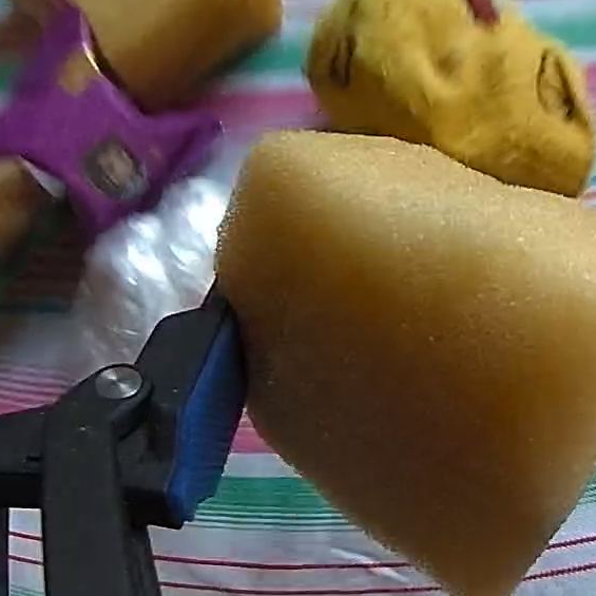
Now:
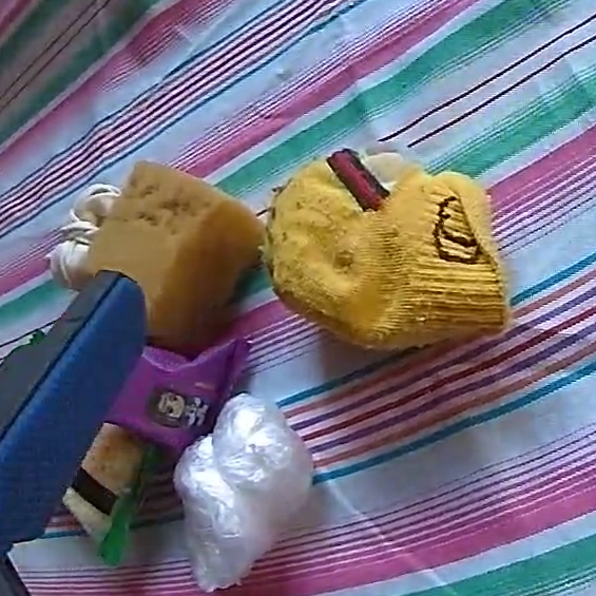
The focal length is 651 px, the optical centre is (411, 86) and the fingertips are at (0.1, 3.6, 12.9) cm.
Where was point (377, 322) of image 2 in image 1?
[458, 143]
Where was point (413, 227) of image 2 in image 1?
[518, 62]
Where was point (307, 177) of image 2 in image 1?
out of view
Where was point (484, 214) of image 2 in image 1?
[579, 84]
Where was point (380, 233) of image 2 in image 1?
[487, 53]
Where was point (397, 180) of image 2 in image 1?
[504, 13]
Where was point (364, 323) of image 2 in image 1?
[447, 138]
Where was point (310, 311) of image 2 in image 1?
[385, 104]
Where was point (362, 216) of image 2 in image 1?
[472, 28]
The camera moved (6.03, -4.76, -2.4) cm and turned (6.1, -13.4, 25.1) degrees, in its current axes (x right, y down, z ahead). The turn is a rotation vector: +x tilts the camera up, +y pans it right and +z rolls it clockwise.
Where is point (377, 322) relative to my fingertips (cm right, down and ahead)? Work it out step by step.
Match in image 1: (458, 143)
Lens distortion: small
Without the rotation = (458, 143) rotated by (-6.1, 13.4, -25.1) degrees = (651, 155)
Shift in x = 651 - 377 = 274 px
Pixels from centre = 651 - 411 = 240 px
Depth = (focal length · move right - pixels from centre · move ahead) / shift = (651 · 6.03 - 240 · (-2.4)) / 274 = (3925.53 - (-576)) / 274 = 4501.53 / 274 = 16.4 cm
Right of the camera ≈ -0.9 cm
Down from the camera ≈ 6.3 cm
Offset = (right, down, depth) - fingertips = (-0.9, 6.3, 16.4) - (0.1, 3.6, 12.9) = (-1.0, 2.7, 3.5) cm
Would closing now pinch that exact spot? no
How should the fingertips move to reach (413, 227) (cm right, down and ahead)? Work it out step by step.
Match in image 1: (518, 62)
Lens distortion: small
Without the rotation = (518, 62) rotated by (-6.1, 13.4, -25.1) degrees = (672, 50)
Shift in x = 672 - 413 = 259 px
Pixels from centre = 672 - 411 = 261 px
Depth = (focal length · move right - pixels from centre · move ahead) / shift = (651 · 6.03 - 261 · (-2.4)) / 259 = (3925.53 - (-626.4)) / 259 = 4551.93 / 259 = 17.6 cm
Right of the camera = (x - centre x) · depth / focal length = (413 - 411) · 17.6 / 651 = 0.1 cm
Down from the camera = (y - centre y) · depth / focal length = (227 - 86) · 17.6 / 651 = 3.8 cm
Offset = (right, down, depth) - fingertips = (0.1, 3.8, 17.6) - (0.1, 3.6, 12.9) = (0.0, 0.2, 4.7) cm
Would closing now pinch that exact spot? no
